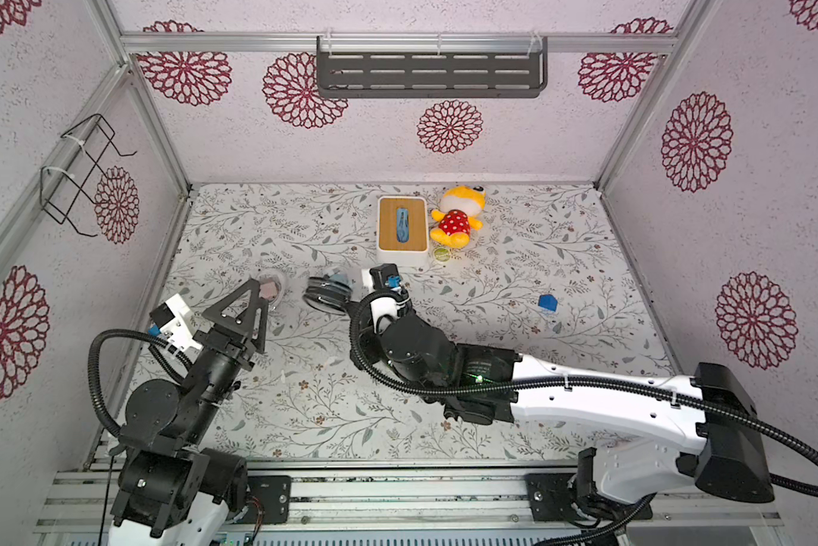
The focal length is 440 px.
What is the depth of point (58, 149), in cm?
77.9
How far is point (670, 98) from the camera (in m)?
1.018
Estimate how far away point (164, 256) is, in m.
1.142
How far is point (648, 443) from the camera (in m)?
0.558
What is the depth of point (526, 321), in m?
0.977
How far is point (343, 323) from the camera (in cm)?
97.4
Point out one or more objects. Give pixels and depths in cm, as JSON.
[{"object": "small blue cube", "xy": [547, 300], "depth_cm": 100.4}, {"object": "white wooden-top tissue box", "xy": [403, 221], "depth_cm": 111.1}, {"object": "yellow plush toy", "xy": [457, 217], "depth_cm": 108.4}]
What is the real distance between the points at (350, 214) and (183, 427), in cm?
74.1
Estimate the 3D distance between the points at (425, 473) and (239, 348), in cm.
45.6
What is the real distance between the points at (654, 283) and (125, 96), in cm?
133.9
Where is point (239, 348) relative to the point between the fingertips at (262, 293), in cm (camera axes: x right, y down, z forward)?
-0.7, 5.5, -8.8
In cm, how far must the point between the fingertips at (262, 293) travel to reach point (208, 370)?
12.6
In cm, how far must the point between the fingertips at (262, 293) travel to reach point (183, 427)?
19.8
